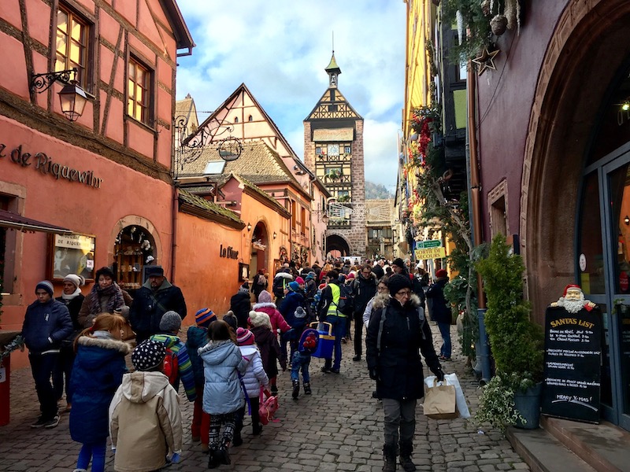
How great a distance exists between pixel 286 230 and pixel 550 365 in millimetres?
21689

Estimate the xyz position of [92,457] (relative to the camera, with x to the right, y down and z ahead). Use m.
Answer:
(-1.74, 1.73, 4.00)

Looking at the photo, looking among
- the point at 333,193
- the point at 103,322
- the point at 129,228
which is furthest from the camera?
the point at 333,193

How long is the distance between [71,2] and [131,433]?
27.5 feet

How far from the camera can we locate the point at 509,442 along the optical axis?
15.3ft

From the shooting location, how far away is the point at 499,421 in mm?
4645

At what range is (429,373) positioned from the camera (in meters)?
7.72

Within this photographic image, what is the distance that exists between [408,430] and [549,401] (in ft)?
4.35

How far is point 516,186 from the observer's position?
5.81m

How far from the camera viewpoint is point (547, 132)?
486 cm

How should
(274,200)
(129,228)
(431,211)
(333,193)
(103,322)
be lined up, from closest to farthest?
(103,322)
(431,211)
(129,228)
(274,200)
(333,193)

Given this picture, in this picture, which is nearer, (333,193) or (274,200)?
(274,200)

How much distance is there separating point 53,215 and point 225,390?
18.6 feet

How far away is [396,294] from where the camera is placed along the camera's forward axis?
425 centimetres

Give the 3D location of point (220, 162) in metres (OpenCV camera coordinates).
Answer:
(-4.67, -3.63, 25.17)

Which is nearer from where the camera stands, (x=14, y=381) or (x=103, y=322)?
(x=103, y=322)

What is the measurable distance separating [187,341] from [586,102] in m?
4.29

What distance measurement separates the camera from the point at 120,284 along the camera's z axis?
10.9 meters

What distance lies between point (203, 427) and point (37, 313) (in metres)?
2.25

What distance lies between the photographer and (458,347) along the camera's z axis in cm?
1015

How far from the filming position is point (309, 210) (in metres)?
32.8

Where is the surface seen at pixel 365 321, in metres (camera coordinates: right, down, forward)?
(0.72, 1.24, 7.39)

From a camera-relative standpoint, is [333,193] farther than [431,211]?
Yes
